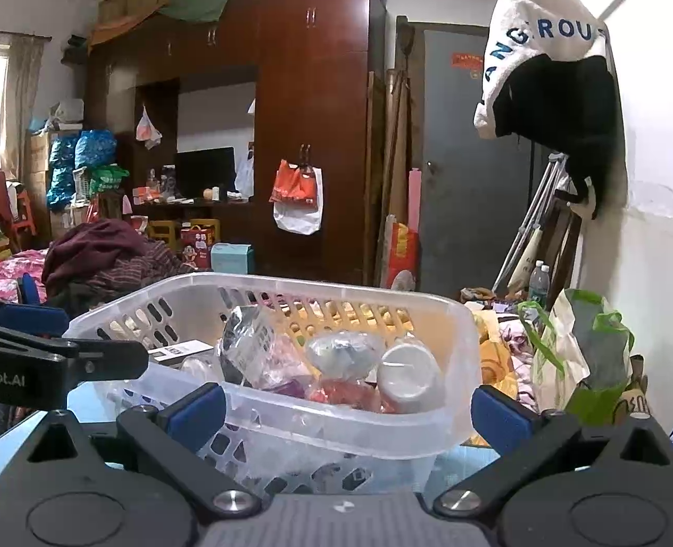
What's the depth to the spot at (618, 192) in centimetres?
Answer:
97 cm
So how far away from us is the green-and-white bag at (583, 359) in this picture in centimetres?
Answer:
58 cm
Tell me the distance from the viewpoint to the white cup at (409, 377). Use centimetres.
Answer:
24 cm
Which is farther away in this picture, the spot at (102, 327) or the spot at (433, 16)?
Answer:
the spot at (433, 16)
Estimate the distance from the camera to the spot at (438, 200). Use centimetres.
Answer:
255 cm
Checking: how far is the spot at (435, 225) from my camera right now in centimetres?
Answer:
259 cm
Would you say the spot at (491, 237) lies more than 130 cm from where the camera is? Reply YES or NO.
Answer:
YES
